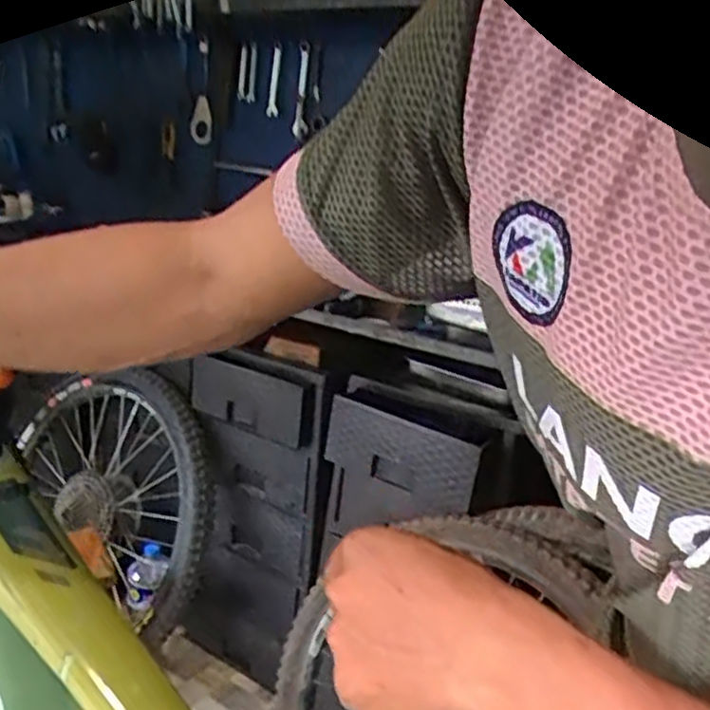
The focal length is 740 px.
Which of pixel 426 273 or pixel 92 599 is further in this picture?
pixel 92 599

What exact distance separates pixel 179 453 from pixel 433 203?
1262mm

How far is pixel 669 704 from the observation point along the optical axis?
28.4 cm

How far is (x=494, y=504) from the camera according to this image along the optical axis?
3.913 feet

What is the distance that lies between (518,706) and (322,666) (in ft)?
3.494

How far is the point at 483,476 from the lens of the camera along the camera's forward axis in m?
1.176

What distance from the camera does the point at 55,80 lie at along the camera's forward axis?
2.166m

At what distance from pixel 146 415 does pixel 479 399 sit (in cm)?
78.1

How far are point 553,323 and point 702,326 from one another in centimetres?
6.5

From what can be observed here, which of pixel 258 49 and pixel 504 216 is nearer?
pixel 504 216

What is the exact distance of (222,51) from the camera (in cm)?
180.2

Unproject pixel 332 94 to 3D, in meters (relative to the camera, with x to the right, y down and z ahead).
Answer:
(-0.050, -0.589, 1.664)

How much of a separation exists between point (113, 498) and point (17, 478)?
1.132 m

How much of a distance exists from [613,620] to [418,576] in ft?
0.814

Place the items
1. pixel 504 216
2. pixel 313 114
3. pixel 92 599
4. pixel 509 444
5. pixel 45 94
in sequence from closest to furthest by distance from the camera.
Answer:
pixel 504 216
pixel 92 599
pixel 509 444
pixel 313 114
pixel 45 94

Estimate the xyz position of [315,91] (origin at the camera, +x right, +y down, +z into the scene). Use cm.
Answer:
(-9.1, -60.5, 169.2)

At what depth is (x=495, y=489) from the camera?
1192mm

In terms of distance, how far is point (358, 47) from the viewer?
1.618m

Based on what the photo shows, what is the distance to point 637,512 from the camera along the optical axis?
27.9cm

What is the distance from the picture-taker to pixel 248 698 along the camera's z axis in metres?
1.604

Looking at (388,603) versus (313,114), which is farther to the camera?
(313,114)

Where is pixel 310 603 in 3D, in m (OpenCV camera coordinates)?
(-0.077, 0.431, 1.277)

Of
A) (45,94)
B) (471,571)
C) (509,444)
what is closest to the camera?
(471,571)
